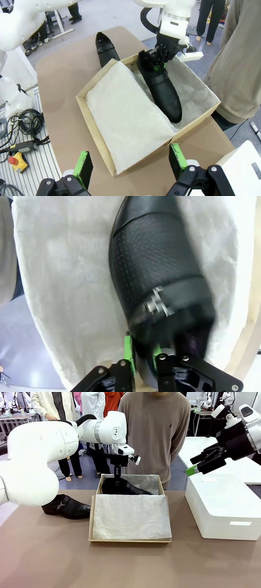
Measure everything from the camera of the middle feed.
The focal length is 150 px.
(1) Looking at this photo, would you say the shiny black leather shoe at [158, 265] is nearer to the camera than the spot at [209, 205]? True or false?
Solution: True
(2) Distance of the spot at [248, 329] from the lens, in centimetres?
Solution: 34.1 cm or so.
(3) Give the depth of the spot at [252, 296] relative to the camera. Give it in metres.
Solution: Its depth is about 0.274 m.
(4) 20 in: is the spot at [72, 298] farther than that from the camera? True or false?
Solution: False
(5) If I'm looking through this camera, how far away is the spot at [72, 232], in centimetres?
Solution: 17.9 cm or so.
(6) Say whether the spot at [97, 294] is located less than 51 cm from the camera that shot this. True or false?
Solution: True
